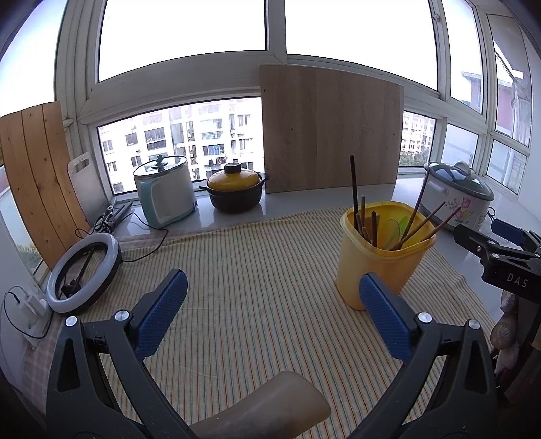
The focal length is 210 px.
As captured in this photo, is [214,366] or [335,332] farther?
[335,332]

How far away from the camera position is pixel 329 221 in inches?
20.45

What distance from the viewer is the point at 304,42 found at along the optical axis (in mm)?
543

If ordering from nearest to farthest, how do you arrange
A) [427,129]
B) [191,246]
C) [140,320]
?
[140,320] < [191,246] < [427,129]

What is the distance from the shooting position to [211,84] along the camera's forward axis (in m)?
0.51

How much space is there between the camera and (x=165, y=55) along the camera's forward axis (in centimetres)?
44.8

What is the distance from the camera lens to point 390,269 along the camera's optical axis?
228 millimetres

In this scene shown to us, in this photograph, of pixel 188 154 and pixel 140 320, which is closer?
pixel 140 320

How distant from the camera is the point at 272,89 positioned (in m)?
0.53

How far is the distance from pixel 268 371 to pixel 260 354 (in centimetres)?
3.1

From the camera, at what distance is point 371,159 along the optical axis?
2.264 ft

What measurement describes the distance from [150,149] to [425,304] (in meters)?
0.88

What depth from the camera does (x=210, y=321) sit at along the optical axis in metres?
0.28

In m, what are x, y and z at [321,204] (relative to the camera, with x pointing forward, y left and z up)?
(0.613, -0.150, 0.027)

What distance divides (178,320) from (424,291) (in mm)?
445

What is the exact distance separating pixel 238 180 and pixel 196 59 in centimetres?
40.3

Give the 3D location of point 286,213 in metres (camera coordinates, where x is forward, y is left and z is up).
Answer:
(0.568, -0.042, -0.002)

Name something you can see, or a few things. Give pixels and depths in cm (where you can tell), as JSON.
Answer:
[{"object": "white-and-teal cooker", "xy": [166, 192], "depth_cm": 48.0}, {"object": "pale green utensil", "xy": [397, 228], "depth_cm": 31.7}, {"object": "striped cloth", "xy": [257, 270], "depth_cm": 38.5}, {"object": "yellow lid", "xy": [232, 180], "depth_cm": 54.1}, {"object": "leaning wooden board", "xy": [330, 130], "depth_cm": 61.6}, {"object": "ring light", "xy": [85, 270]}]
